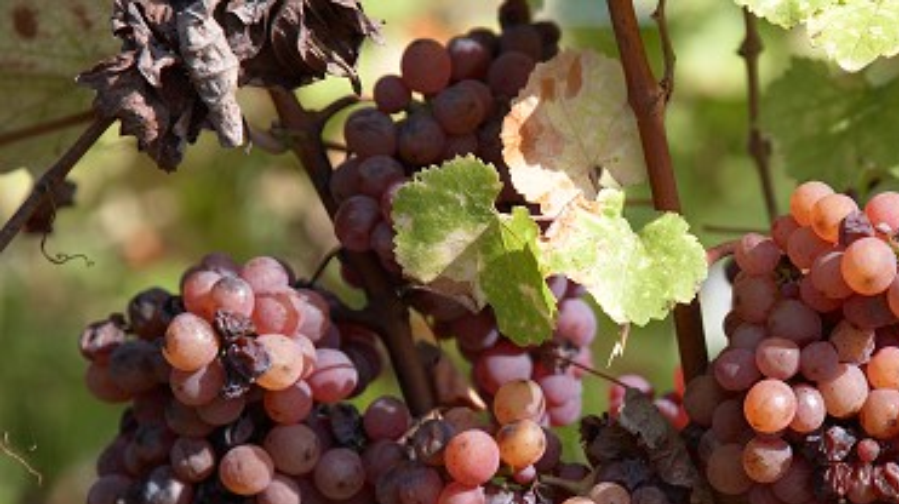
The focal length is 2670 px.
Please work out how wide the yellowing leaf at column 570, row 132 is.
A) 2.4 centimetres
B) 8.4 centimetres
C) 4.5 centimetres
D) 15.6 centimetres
C
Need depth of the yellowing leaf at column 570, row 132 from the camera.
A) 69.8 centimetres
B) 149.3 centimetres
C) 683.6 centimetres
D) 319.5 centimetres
A
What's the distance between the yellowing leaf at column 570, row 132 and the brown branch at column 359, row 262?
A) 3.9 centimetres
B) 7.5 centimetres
B
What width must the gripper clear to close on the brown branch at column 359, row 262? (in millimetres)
8 millimetres.
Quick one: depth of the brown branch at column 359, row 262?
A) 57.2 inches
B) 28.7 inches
B
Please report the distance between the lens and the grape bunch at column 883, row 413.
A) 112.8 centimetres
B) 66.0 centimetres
B
